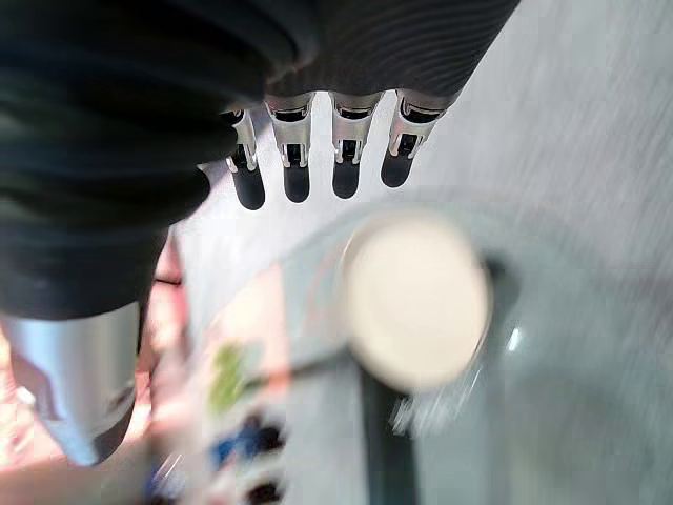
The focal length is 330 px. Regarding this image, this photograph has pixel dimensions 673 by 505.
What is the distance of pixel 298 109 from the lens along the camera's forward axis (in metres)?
0.126

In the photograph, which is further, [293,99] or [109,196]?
[293,99]

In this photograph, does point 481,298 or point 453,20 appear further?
point 481,298

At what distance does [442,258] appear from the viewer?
1.043 feet

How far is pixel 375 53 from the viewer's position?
0.248ft

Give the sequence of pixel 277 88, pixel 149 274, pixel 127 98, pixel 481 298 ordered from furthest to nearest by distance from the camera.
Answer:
1. pixel 481 298
2. pixel 277 88
3. pixel 149 274
4. pixel 127 98

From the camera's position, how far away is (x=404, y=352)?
36.4 cm

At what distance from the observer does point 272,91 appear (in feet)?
0.303

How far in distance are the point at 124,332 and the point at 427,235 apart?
30.3cm

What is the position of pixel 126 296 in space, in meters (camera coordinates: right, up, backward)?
(-0.037, -0.005, -0.062)

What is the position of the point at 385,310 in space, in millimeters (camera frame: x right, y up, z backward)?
(72, -48, -386)

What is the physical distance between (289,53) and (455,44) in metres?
0.040

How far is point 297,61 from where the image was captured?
67mm

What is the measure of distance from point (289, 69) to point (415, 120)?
82mm

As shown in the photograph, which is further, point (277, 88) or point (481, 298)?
point (481, 298)

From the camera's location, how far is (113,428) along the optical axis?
0.364 ft

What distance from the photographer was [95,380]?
0.072 metres

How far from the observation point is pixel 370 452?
0.436 m

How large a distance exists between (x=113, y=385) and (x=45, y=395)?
0.041ft

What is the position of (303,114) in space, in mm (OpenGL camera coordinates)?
(-8, 64, -135)

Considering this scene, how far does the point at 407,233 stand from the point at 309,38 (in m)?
0.303

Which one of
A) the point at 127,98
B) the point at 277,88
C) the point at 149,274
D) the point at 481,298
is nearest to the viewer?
the point at 127,98

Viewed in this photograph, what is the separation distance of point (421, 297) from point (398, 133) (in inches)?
8.72
